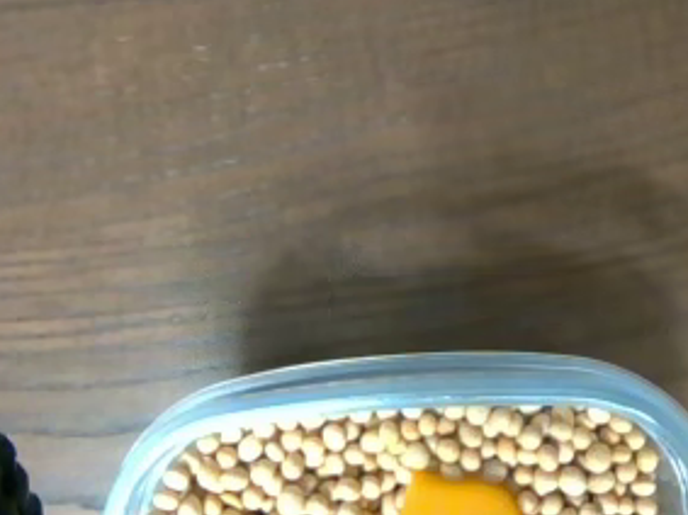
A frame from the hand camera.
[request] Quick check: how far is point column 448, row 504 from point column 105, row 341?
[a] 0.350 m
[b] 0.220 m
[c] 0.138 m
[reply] [c] 0.138 m
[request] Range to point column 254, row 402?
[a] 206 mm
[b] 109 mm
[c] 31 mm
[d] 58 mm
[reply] [a] 206 mm
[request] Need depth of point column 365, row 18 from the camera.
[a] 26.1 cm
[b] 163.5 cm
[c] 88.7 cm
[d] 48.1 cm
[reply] [a] 26.1 cm
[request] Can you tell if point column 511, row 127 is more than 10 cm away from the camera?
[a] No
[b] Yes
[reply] [b] Yes
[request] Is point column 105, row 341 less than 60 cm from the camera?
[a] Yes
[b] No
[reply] [a] Yes
